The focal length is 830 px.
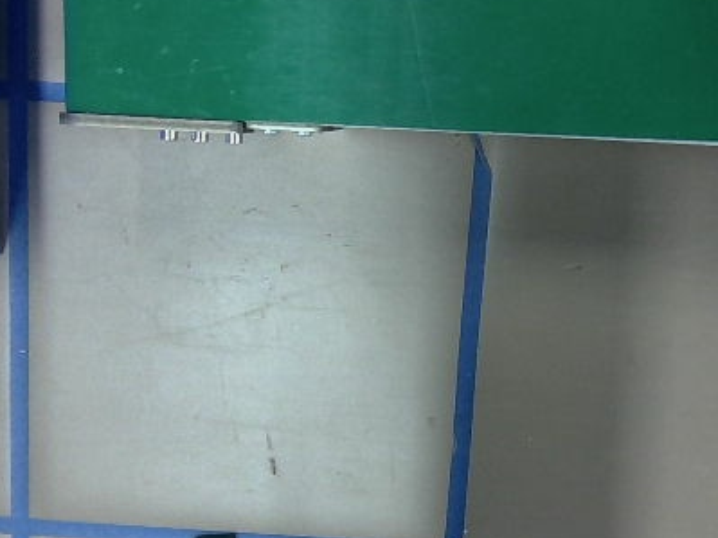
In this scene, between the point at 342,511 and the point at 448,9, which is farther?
the point at 342,511

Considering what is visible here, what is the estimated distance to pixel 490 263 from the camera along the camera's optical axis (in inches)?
17.16

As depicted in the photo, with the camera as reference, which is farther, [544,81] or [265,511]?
[265,511]

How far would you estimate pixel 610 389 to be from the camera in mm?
442

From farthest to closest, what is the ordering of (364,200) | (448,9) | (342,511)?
(342,511)
(364,200)
(448,9)

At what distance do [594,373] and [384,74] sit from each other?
20.2cm

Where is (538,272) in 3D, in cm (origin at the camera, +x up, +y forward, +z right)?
(-0.2, 43.4, 9.5)

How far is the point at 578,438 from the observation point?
0.45m

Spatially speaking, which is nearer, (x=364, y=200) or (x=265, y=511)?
(x=364, y=200)

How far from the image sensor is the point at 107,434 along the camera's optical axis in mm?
472

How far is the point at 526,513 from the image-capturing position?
0.46 metres

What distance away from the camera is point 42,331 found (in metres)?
0.46

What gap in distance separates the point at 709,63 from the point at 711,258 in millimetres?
123

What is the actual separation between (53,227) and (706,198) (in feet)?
1.12

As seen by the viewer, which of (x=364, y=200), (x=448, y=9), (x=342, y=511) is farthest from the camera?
(x=342, y=511)

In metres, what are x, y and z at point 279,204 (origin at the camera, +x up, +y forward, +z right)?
(0.034, 0.441, -0.041)

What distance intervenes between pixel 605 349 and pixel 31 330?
307 millimetres

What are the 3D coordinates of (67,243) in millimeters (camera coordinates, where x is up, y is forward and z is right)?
(13, 455, -152)

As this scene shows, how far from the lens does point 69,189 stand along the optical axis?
17.68 inches

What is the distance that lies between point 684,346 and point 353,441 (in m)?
0.19

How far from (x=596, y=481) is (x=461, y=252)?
14.8cm

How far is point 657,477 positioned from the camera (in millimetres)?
449

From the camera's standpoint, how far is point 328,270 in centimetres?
44.5
